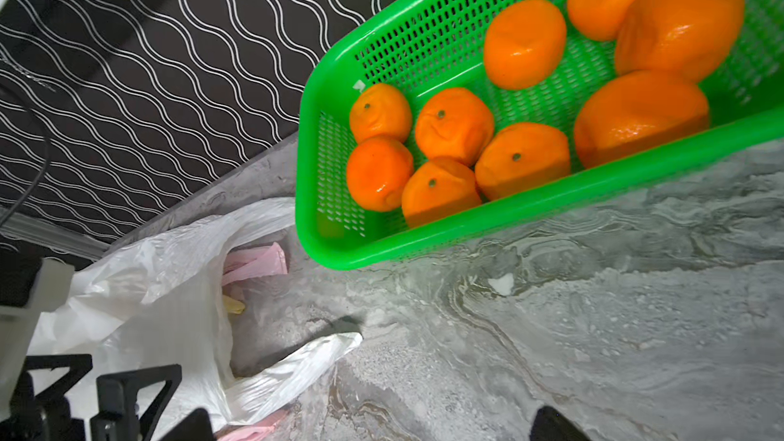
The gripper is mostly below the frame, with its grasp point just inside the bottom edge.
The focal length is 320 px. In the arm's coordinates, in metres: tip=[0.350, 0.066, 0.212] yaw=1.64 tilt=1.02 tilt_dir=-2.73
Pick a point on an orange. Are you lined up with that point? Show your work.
Orange: pixel (684, 20)
Where the gripper would land if lowered straight down: (501, 425)
Offset right in the image ~ 0.174 m
Offset up in the image ~ 0.235 m
Image right, in the arm's axes = (cos(yaw), sin(yaw)) = (cos(1.64), sin(1.64)) = (-0.069, 0.998)
Image up, in the arm's axes = (-sin(yaw), cos(yaw)) = (-0.998, -0.069)
Move = offset right * image right + offset up * image up = 0.174 * (-0.069, 0.998) + 0.235 * (-0.998, -0.069) = (-0.247, 0.157) m
New position = tip + move = (0.350, 0.066) + (-0.247, 0.157) = (0.103, 0.223) m
Length of the move = sqrt((-0.247)**2 + 0.157**2) = 0.293 m
Lined up (within 0.02 m)? 0.293 >= 0.02, so no
